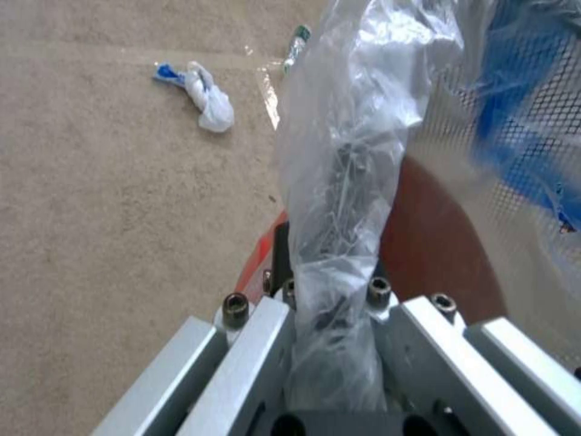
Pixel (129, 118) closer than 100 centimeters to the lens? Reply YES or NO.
YES

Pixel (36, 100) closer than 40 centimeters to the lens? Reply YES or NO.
NO

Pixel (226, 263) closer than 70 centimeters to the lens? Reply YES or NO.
YES

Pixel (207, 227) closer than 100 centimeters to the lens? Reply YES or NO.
YES

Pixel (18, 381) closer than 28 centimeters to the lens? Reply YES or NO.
NO

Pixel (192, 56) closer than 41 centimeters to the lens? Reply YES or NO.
NO

